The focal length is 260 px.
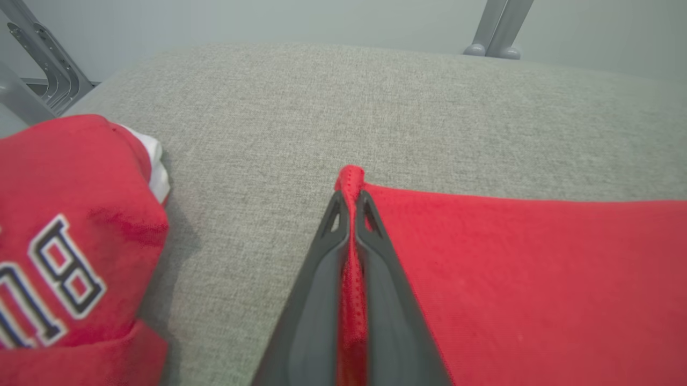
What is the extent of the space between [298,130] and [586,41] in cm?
58.5

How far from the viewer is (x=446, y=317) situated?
0.293 ft

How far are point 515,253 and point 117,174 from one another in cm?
15.6

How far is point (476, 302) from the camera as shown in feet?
0.303

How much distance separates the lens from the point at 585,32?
43.4 cm

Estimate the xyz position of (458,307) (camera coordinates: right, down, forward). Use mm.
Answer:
(40, 44, 91)

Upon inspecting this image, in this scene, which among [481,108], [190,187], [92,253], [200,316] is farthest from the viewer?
[481,108]

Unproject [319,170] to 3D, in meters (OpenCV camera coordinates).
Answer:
(-0.013, -0.007, 0.136)

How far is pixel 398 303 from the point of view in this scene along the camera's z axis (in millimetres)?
61

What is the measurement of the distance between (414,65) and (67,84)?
0.923m

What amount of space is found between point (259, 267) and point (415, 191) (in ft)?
0.256

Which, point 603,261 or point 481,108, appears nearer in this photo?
point 603,261

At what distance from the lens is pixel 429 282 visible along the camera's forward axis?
0.097 meters

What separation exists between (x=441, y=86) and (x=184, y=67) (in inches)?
8.08

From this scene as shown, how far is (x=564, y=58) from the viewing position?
0.474 metres

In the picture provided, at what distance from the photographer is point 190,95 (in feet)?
0.600

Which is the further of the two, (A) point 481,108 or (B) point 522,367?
(A) point 481,108

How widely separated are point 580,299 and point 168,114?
0.237 metres

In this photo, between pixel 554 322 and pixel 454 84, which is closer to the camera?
pixel 554 322

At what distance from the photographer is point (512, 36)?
46.4cm

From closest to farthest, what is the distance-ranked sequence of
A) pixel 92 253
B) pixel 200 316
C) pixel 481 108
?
pixel 92 253, pixel 200 316, pixel 481 108

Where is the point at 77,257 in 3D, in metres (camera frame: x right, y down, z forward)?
(-0.076, 0.021, 0.070)

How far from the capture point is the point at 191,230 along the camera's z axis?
0.384 ft
